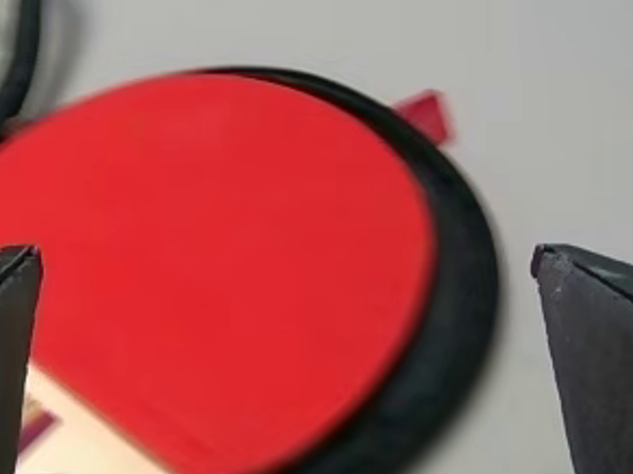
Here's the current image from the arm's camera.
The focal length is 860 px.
Depth of the point at <246, 444> from the viewer?
Answer:
22.4 centimeters
How much more distant than the point at <105, 409> is the point at <129, 209>?
Answer:
4.8 centimeters
Can you see whether the point at <303, 462> or the point at <203, 151> is farther from the camera?
Answer:
the point at <203, 151>
How far back from the lens is the point at <257, 472>?
Answer:
22.0 centimeters
Guess how far the point at <51, 364> is from the lens.
Answer:
23.4 centimeters
Could you tell me how far apart the point at <246, 444> and the point at <51, 364> really are?
Answer:
6.0 centimeters
